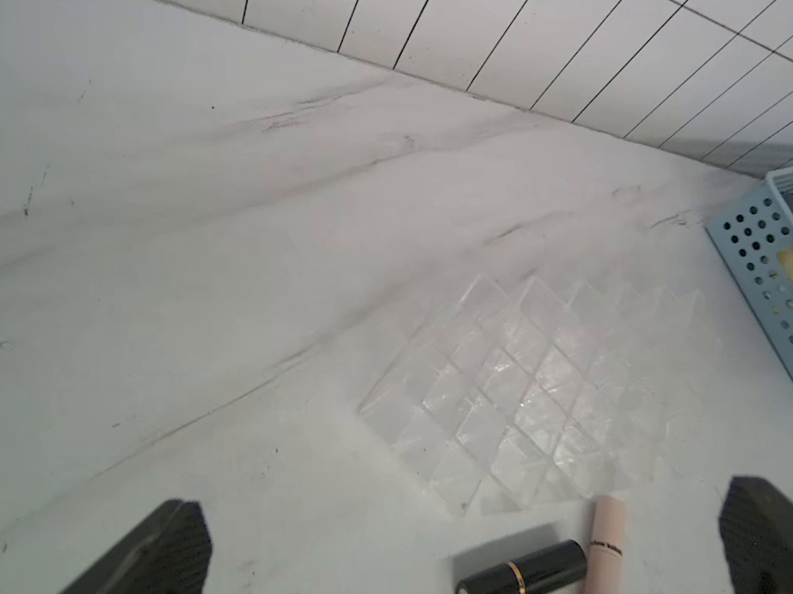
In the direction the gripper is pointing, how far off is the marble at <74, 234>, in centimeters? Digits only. 17.0
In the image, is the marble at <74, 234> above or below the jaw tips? above
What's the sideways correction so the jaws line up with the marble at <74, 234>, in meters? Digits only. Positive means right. -0.183
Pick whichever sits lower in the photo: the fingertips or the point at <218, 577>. the point at <218, 577>
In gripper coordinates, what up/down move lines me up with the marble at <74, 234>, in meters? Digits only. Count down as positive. 0.035
